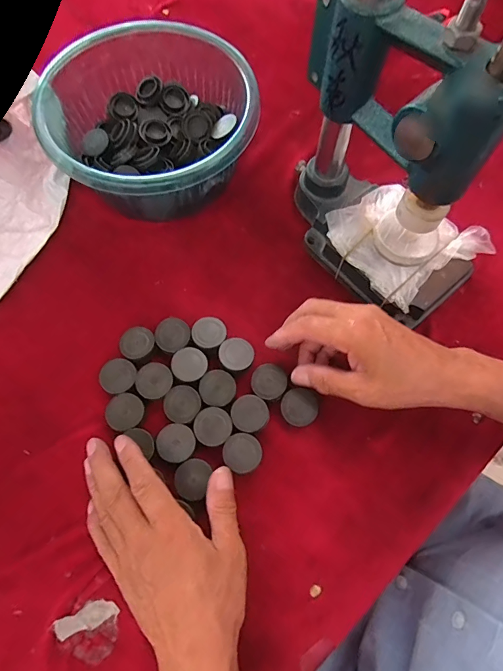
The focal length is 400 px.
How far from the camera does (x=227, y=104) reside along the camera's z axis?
453 millimetres

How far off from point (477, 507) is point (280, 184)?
41.6 centimetres

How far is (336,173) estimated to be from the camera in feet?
1.329

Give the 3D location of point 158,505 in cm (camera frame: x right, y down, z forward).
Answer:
(-6.8, 12.4, 29.4)

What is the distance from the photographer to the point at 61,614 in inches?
12.22

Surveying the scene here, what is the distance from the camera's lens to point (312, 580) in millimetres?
322

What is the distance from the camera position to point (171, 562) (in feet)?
0.920

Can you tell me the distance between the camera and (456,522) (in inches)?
16.84

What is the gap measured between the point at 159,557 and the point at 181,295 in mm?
235

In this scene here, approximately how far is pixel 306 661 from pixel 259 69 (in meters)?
0.631

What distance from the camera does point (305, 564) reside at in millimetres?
326

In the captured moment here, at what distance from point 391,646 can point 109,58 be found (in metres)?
0.634

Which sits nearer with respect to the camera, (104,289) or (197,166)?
(197,166)

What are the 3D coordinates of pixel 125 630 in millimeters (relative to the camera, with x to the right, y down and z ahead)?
(-97, 227, 309)

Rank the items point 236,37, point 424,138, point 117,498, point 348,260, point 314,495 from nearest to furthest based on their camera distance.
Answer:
point 424,138 < point 117,498 < point 314,495 < point 348,260 < point 236,37

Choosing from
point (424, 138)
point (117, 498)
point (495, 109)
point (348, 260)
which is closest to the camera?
point (495, 109)

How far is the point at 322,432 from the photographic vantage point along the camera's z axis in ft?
1.173

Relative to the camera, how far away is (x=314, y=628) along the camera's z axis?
1.014ft

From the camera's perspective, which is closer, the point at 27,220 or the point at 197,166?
the point at 197,166

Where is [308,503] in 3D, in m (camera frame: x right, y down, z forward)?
(0.049, 0.142, 0.340)

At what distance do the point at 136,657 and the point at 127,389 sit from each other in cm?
20.4

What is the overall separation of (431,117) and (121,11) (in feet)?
1.802

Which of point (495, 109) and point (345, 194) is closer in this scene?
point (495, 109)
